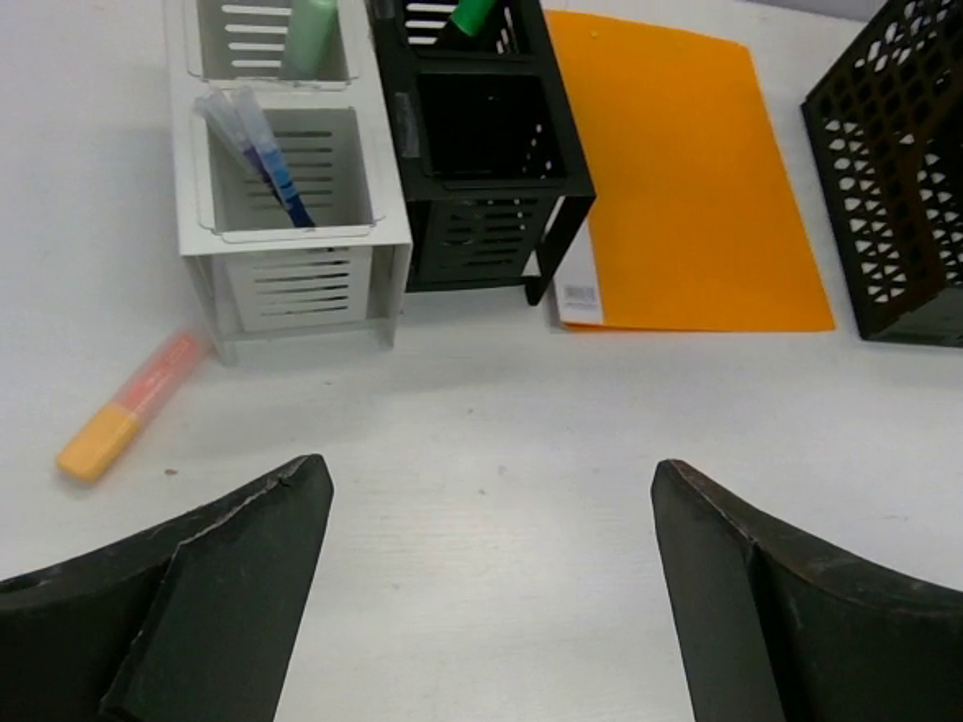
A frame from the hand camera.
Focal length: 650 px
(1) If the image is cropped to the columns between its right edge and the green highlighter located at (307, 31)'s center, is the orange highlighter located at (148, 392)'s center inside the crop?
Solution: no
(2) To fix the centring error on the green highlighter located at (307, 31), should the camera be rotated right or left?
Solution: left
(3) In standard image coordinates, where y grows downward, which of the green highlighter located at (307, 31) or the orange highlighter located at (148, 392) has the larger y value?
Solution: the orange highlighter
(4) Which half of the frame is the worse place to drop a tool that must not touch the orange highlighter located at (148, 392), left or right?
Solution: left
